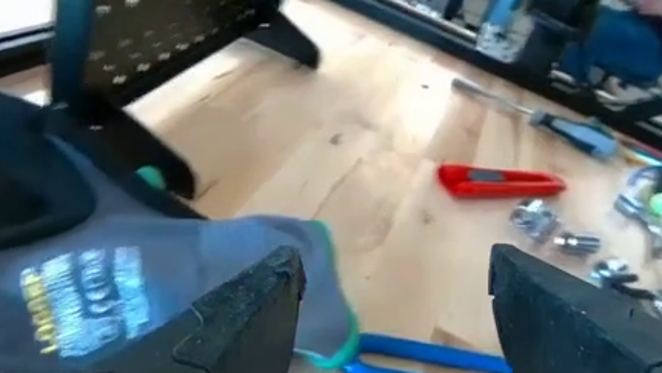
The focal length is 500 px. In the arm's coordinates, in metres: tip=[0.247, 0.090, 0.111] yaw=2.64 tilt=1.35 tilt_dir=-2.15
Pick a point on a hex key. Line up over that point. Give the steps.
Hex key: at (424, 353)
Where the gripper would land: below the picture
Offset right in the picture ≈ 0.064 m
Offset up in the picture ≈ 0.081 m
Picture right, in the arm's axes = (cos(yaw), sin(yaw)) = (cos(2.64), sin(2.64)) = (-0.877, 0.481)
Picture up, in the arm's axes = (-sin(yaw), cos(yaw)) = (-0.481, -0.877)
Move = offset right · picture right + offset up · picture up = 0.064 · (-0.877, 0.481) + 0.081 · (-0.481, -0.877) = (-0.095, -0.040) m
Goal = tip + move = (0.247, 0.090) + (-0.095, -0.040) = (0.152, 0.050) m
Distance to move = √((-0.095)² + (-0.040)²) = 0.103 m
Lined up before the move (within 0.02 m)? 0.103 ≥ 0.02, so no
